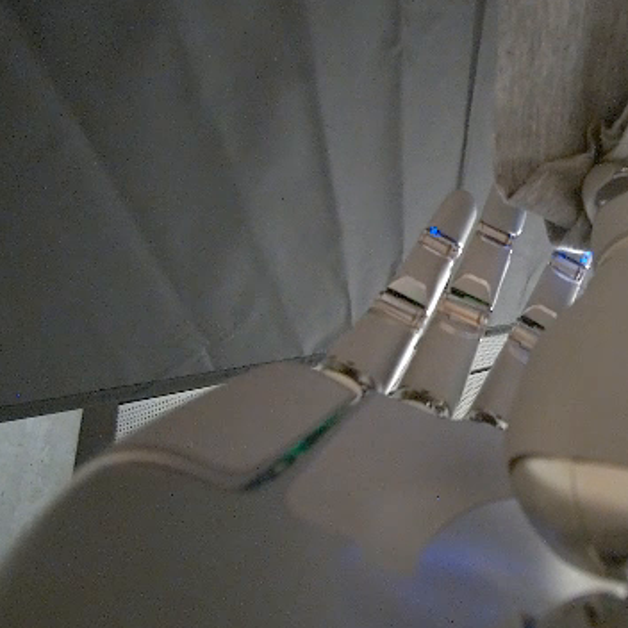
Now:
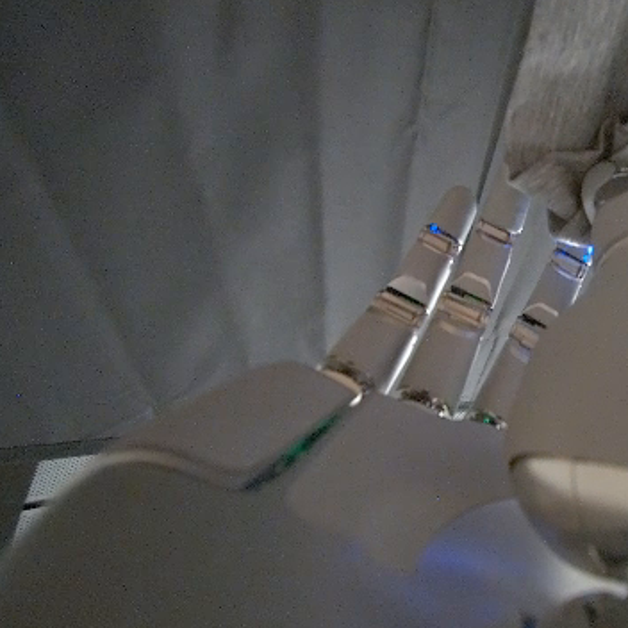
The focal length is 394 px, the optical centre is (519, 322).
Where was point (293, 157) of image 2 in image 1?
[292, 88]
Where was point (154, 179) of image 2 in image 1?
[175, 122]
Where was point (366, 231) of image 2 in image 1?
[367, 157]
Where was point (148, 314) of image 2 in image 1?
[190, 256]
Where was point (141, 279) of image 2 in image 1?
[179, 222]
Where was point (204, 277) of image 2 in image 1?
[231, 216]
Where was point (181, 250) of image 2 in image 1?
[208, 191]
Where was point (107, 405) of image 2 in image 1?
[169, 346]
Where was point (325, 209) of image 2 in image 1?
[328, 138]
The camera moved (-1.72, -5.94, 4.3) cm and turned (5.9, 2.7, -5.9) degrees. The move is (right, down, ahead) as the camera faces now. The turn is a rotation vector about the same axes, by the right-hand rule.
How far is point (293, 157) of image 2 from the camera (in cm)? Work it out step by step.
In image 1: (292, 88)
Lens distortion: small, but non-square pixels can throw off triangulation
Depth ≈ 36.5 cm
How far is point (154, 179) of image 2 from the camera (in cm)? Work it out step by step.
In image 1: (175, 122)
Lens distortion: small, but non-square pixels can throw off triangulation
Depth ≈ 33.9 cm
